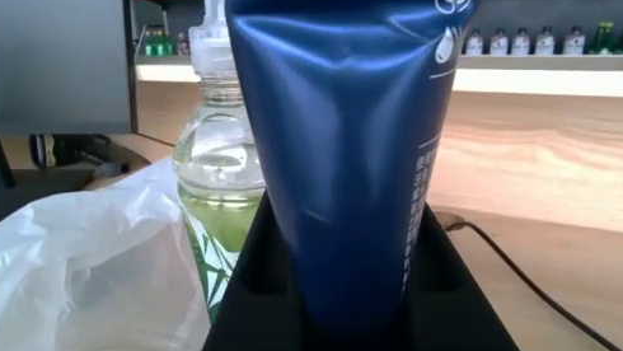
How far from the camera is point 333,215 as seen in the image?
67 millimetres

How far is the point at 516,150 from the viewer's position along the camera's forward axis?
18.40 inches

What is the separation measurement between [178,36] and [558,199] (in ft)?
6.166

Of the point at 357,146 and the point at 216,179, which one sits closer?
the point at 357,146

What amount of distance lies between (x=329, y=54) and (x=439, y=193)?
494 millimetres

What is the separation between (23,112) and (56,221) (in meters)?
0.430

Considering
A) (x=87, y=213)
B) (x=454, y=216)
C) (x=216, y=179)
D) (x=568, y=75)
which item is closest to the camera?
(x=216, y=179)

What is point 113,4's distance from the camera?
471mm

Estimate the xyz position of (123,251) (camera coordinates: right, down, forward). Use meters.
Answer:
(-0.113, 0.046, 0.250)

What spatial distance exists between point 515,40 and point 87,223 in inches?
65.97

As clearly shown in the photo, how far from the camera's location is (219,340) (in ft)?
0.233

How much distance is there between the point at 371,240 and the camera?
2.75 inches

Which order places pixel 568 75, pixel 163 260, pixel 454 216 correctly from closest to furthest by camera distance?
pixel 163 260 → pixel 568 75 → pixel 454 216

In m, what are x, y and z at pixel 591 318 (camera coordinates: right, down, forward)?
(0.213, 0.109, 0.315)

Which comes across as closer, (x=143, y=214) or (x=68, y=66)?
(x=143, y=214)

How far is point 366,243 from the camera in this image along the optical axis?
7.0cm

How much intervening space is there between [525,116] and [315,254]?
45.0 cm

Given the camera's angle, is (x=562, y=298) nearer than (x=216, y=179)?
No

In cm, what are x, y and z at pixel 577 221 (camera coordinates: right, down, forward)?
(29.7, 5.2, 46.5)

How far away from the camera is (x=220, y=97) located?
0.594 feet

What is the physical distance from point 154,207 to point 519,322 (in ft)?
0.913

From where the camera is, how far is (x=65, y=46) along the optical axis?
500 mm

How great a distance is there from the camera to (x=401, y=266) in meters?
0.075
